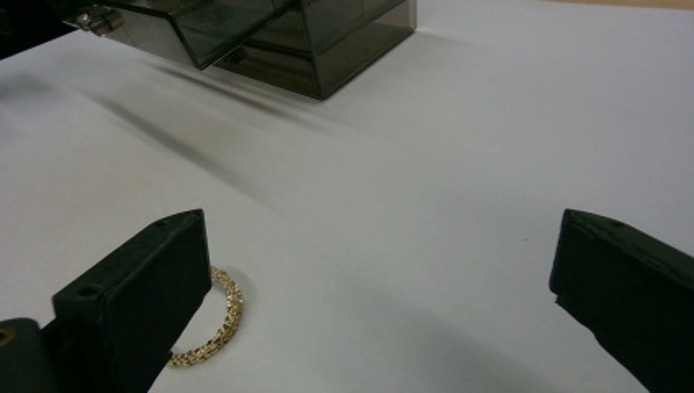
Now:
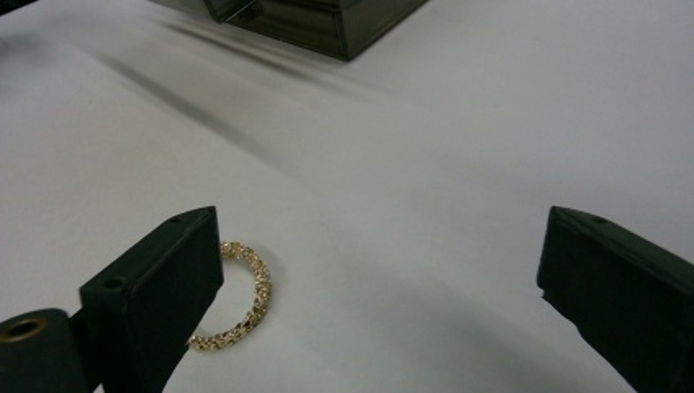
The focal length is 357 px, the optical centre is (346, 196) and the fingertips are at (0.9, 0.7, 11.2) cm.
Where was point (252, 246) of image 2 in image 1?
[226, 269]
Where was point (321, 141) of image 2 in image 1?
[296, 173]
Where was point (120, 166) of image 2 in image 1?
[107, 198]
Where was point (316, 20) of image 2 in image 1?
[294, 64]
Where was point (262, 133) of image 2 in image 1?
[242, 166]
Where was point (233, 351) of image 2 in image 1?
[204, 367]
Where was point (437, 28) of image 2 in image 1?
[405, 70]
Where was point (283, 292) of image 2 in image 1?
[254, 311]
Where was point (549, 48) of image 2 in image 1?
[505, 87]
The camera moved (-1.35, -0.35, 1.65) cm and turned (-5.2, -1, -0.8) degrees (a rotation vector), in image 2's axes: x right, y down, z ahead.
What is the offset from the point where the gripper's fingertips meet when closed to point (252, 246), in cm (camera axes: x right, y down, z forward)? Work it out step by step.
Same point in image 1: (226, 269)
Lens distortion: small
Corrected for the turn = (226, 269) rotated by (5.2, 1, 0.8) degrees = (234, 234)
Parallax in x = 234 - 252 = -18 px
Pixels from centre = 234 - 346 = -112 px
Depth = (focal length * move right - pixels from centre * move ahead) / parallax = (357 * (-1.35) - (-112) * 1.65) / (-18) = (-481.95 - (-184.8)) / (-18) = -297.15 / (-18) = 16.5 cm
Right of the camera = (x - centre x) * depth / focal length = (252 - 346) * 16.5 / 357 = -4.3 cm
Down from the camera = (y - centre y) * depth / focal length = (246 - 196) * 16.5 / 357 = 2.3 cm
From the fingertips = (right, down, depth) - fingertips = (-4.3, 2.3, 16.5) - (0.9, 0.7, 11.2) = (-5.2, 1.6, 5.3) cm
If I closed now, would that point be between the fingertips? no
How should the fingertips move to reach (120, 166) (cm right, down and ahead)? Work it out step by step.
Same point in image 1: (107, 198)
Lens distortion: small
Corrected for the turn = (107, 198) rotated by (5.2, 1, 0.8) degrees = (115, 162)
Parallax in x = 115 - 120 = -5 px, too small to triangulate
Depth by eye ≈ 22.3 cm
Right of the camera ≈ -14.3 cm
Down from the camera ≈ -1.9 cm
From the fingertips = (right, down, depth) - fingertips = (-14.3, -1.9, 22.3) - (0.9, 0.7, 11.2) = (-15.2, -2.6, 11.1) cm
If I closed now, would that point be between the fingertips? no
